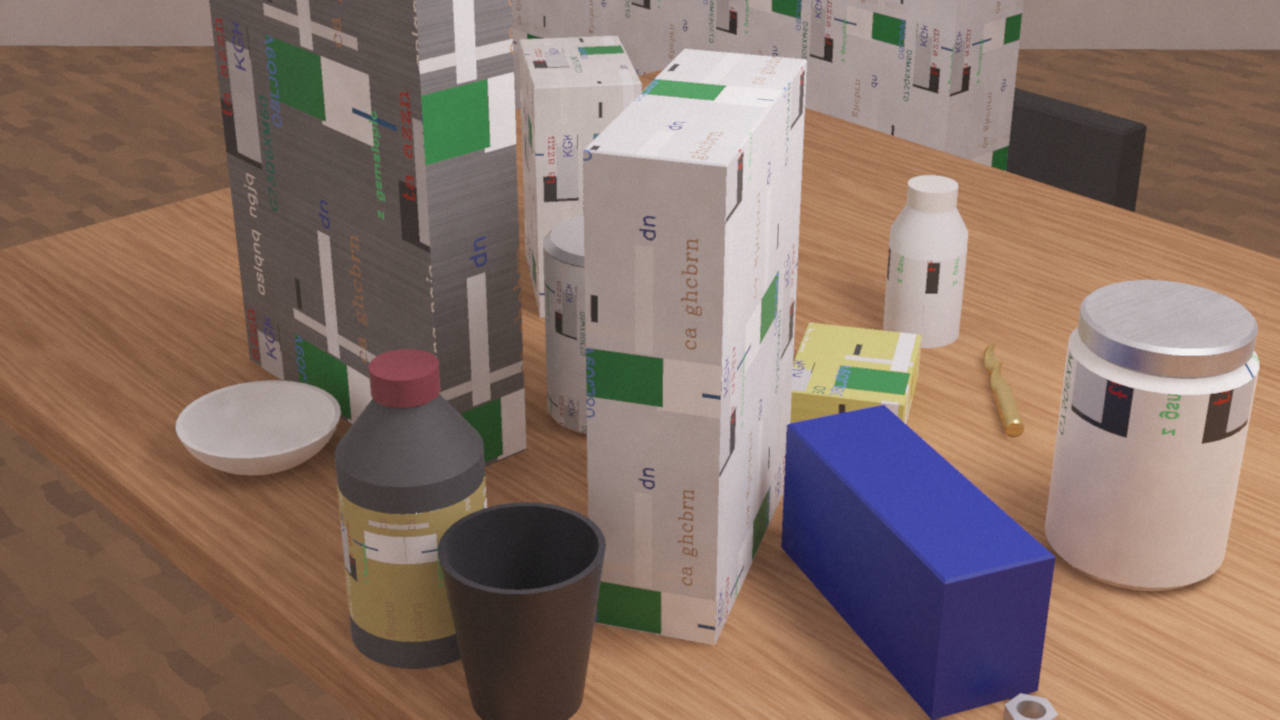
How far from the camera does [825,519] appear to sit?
0.799 metres

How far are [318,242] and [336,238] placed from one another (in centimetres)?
2.1

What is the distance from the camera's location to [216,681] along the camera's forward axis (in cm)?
182.3

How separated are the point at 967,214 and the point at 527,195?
33.9 cm

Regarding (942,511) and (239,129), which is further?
(239,129)

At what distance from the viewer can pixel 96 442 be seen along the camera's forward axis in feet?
3.119

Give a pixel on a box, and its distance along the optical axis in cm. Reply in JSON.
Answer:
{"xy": [691, 333], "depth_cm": 71.5}

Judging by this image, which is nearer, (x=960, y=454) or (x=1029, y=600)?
(x=1029, y=600)

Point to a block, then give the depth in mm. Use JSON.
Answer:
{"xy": [916, 560], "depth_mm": 721}

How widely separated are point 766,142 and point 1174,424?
0.227 meters

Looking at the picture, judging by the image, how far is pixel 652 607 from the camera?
0.783m

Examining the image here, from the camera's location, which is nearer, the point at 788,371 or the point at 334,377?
the point at 788,371

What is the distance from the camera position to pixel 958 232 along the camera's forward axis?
103.3 centimetres

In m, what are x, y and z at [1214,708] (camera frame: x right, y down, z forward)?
(0.250, 0.151, 0.742)

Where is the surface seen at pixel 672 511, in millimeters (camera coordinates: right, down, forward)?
(14, 67, 756)

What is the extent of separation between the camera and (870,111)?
6.284 ft

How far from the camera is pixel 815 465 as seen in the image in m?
0.799

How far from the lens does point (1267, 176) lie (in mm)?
3189

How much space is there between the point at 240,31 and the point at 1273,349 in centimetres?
64.5
